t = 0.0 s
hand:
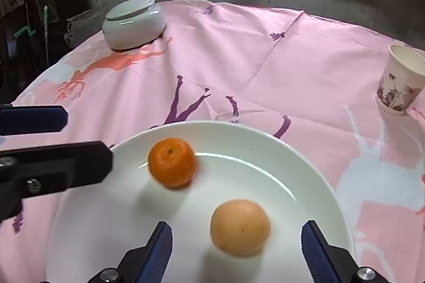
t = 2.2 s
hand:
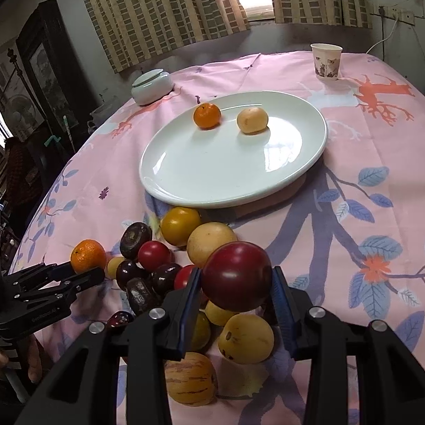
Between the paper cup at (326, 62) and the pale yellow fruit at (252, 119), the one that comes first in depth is the pale yellow fruit.
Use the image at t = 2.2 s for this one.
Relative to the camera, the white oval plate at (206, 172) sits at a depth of twenty-six centimetres.
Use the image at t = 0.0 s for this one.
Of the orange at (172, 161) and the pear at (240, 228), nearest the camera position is the pear.
